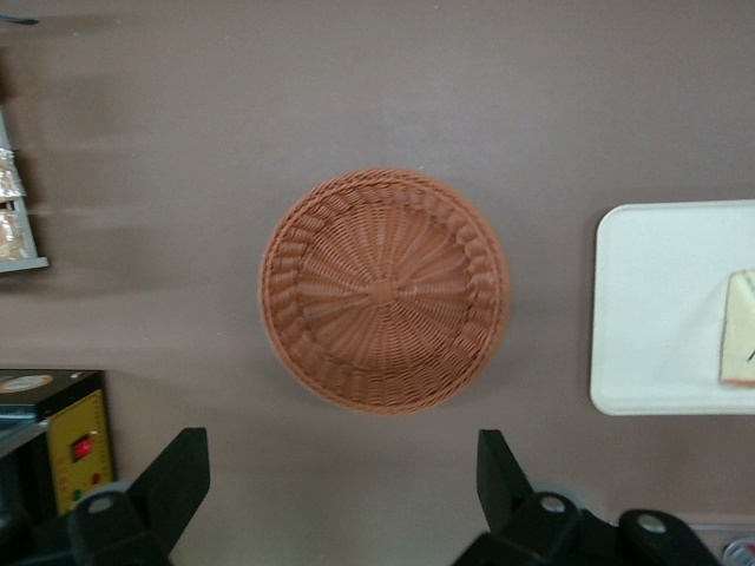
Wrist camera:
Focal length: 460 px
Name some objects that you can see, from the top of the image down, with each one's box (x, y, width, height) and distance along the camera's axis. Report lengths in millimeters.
1. gray rack: [0, 111, 50, 163], 580 mm
2. brown wicker basket: [260, 169, 250, 246], 578 mm
3. white tray: [591, 200, 164, 215], 558 mm

